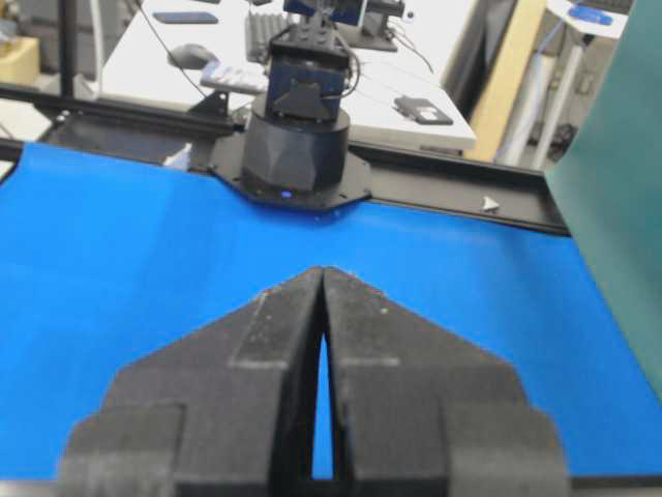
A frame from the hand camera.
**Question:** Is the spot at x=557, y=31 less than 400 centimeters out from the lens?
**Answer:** yes

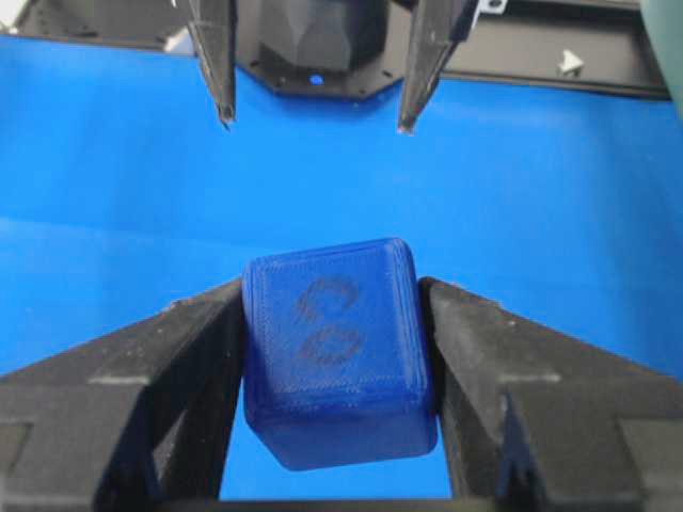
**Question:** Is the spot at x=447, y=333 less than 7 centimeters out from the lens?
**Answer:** no

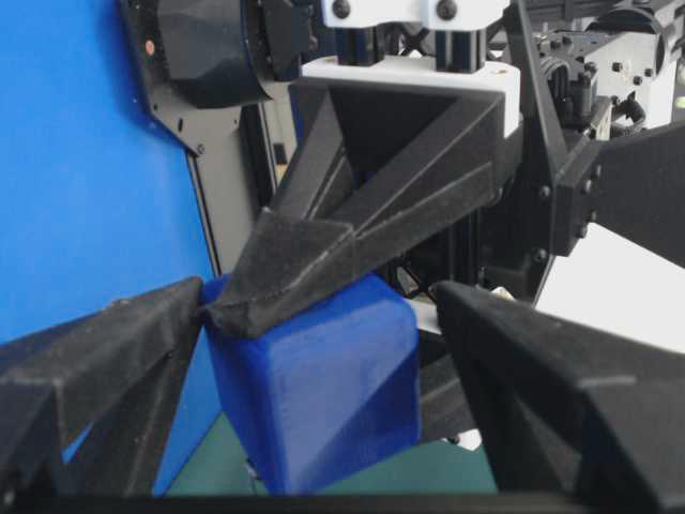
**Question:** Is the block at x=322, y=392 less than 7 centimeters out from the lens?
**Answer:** no

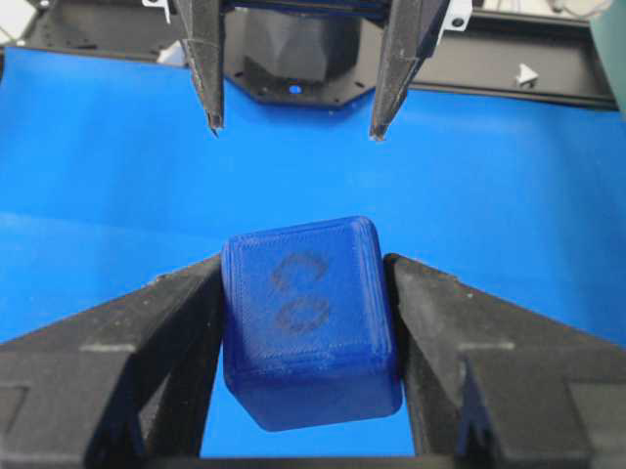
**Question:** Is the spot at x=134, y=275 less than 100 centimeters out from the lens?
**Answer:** yes

